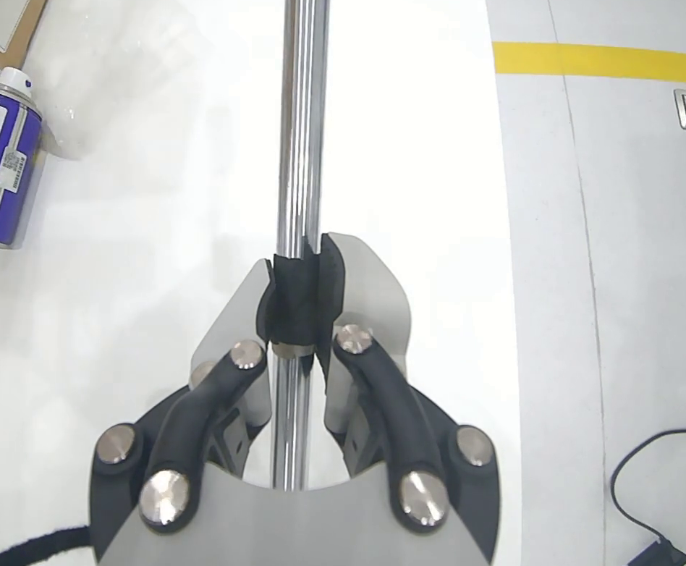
The camera is separated from the surface at 547,263 by 32.5 inches.
The segment joining the surface at 119,371 and the shiny metal rod at 301,100 has a length of 7.8 inches.
From the viewpoint of this photo, the surface at 483,268 is 8.7 inches away.
The distance from the camera to the shiny metal rod at 301,100 is 4.0 inches.
The direct distance between the surface at 547,263 and the surface at 56,188 works out to 35.5 inches.
Of the surface at 231,250 and the surface at 549,281, the one nearer the lens is the surface at 231,250.
The surface at 56,188 lies at roughly 8.4 inches from the camera.
The distance from the camera to the surface at 500,143 is 8.9 inches.
